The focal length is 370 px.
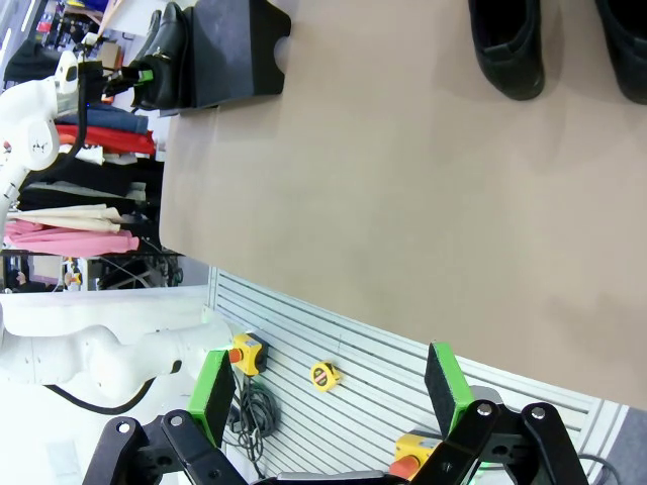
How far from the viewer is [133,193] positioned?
1683 mm

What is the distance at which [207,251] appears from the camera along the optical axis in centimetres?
79.3

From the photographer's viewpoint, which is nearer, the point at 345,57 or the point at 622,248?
the point at 622,248

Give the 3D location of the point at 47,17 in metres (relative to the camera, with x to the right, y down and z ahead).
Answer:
(-3.727, -3.131, 3.162)

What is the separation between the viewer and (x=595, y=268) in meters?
0.293

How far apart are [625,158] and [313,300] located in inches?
18.29

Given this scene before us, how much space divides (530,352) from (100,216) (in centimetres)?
184.4

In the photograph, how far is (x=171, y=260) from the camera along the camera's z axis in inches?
121.02

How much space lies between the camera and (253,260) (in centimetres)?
67.3

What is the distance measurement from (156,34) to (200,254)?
1.716 feet

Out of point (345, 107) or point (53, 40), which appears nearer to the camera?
point (345, 107)

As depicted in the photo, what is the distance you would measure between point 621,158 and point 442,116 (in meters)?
0.218

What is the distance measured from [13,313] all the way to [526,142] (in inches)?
79.07

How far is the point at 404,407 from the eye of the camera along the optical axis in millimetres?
601

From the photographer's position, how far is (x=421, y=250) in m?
0.437

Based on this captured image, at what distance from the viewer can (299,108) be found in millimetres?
583

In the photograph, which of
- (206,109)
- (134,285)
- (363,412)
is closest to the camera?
(363,412)

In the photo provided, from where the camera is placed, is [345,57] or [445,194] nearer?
[445,194]

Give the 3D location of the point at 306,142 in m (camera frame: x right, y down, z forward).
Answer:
(-0.026, -0.171, 0.572)

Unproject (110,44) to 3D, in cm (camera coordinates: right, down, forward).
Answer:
(-298.8, -288.0, 398.3)

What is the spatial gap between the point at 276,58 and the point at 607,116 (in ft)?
1.746

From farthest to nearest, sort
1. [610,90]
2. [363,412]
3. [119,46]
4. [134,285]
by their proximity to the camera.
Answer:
[119,46] > [134,285] > [363,412] > [610,90]

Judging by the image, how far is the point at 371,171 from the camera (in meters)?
0.487
